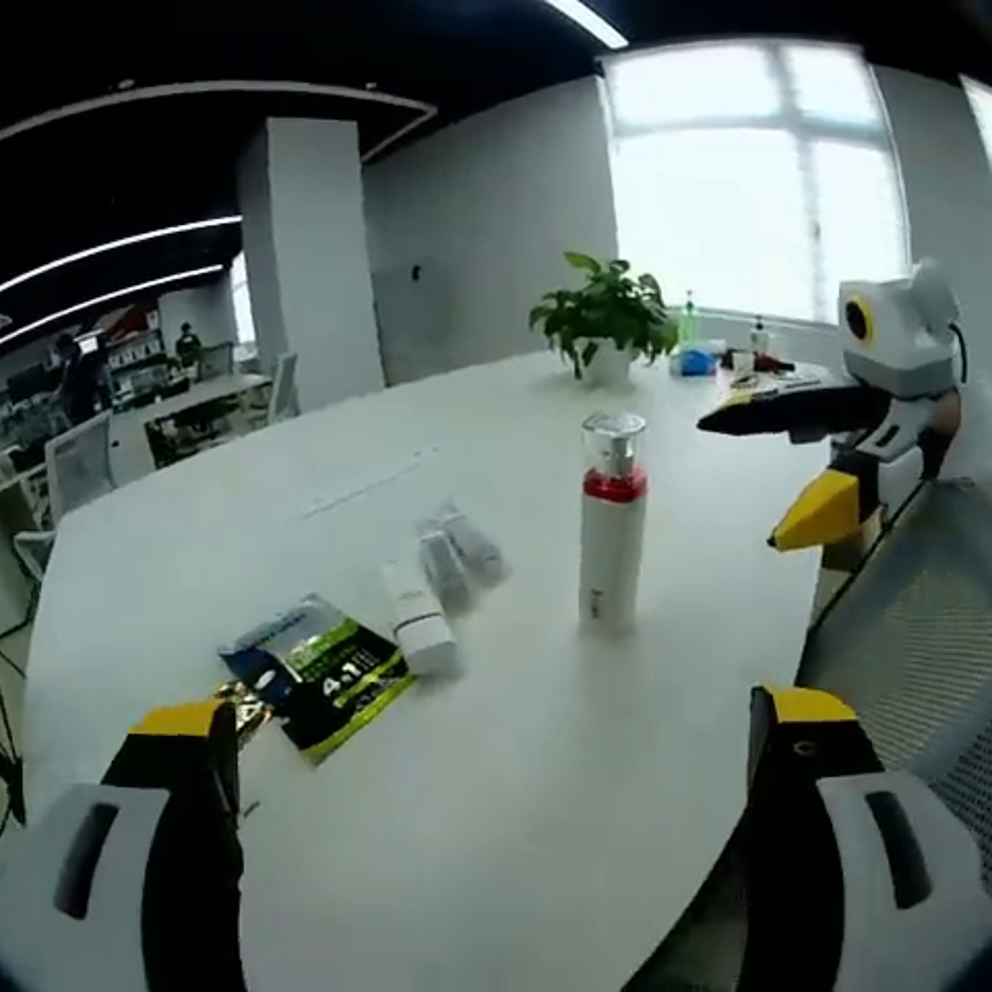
Q: Test: the small bottle at pixel (614, 484) width greater than 2 cm? Return a boolean.
A: True
Q: The potted plant or the small bottle at pixel (614, 484), which one's closer?
A: The small bottle.
